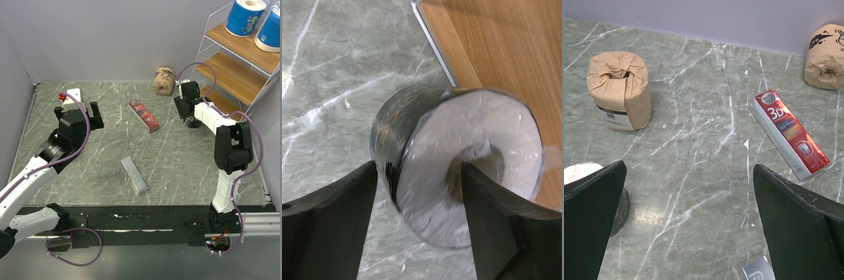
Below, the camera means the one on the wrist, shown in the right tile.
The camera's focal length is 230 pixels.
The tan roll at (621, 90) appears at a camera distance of 35.8 centimeters.
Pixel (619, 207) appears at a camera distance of 34.7 centimeters.
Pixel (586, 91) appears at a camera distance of 47.9 centimeters.
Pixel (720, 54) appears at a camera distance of 58.3 centimeters.
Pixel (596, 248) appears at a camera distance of 10.8 centimeters.
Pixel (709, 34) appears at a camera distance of 59.3 centimeters.
